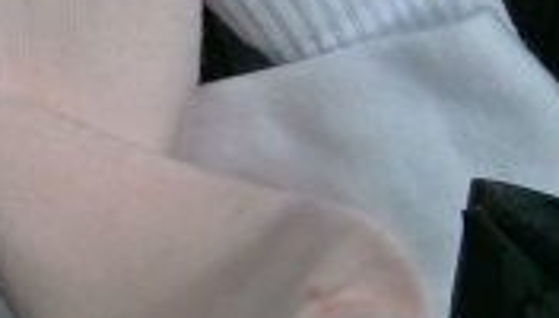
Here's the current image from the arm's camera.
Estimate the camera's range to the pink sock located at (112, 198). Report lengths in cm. 9.8
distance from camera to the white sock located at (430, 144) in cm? 12.6
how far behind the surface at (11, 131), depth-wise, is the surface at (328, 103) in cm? 3.7
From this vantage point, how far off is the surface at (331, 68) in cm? 12.2
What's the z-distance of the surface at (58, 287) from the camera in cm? 9.7
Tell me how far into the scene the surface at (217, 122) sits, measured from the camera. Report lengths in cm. 12.5
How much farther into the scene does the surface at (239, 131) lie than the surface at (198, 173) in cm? 2.3
